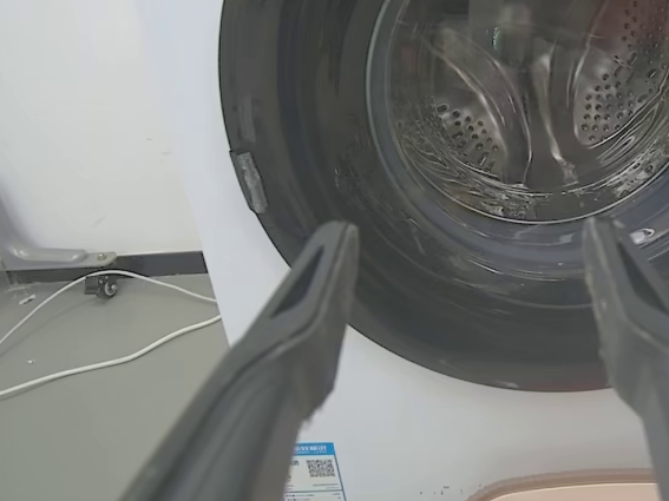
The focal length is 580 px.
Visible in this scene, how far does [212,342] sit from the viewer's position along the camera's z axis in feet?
3.534

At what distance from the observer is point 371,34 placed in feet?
1.376

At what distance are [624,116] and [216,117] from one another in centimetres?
32.9

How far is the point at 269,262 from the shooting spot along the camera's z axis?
51.5 cm

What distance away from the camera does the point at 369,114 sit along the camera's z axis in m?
0.452

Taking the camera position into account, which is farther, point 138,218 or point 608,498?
point 138,218

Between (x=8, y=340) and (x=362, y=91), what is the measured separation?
1.000m

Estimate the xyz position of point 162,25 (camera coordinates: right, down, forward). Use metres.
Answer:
(-0.119, -0.159, 0.433)

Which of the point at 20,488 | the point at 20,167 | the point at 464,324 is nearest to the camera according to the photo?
the point at 464,324

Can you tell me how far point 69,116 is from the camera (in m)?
1.156

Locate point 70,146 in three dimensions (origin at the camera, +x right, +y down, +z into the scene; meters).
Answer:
(-0.474, -0.195, 1.191)

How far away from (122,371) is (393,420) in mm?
607

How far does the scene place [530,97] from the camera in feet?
1.489

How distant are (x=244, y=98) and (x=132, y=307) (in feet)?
2.906

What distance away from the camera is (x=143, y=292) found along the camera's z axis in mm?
1262

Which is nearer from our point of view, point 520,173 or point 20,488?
point 520,173

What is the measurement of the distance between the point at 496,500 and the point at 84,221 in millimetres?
1019

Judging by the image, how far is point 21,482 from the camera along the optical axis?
886 millimetres

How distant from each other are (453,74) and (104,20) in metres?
0.791

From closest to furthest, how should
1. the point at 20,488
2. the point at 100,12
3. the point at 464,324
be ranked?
the point at 464,324 < the point at 20,488 < the point at 100,12

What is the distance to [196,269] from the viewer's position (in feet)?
4.176

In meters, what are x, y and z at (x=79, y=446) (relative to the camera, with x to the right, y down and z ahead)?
(-0.343, 0.269, 0.925)

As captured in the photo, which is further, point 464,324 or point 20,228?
point 20,228
